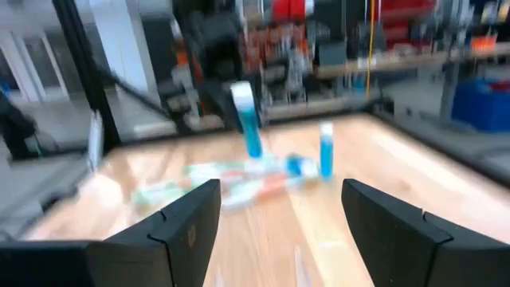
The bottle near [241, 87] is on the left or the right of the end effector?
Left.
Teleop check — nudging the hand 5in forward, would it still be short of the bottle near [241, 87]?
Yes.
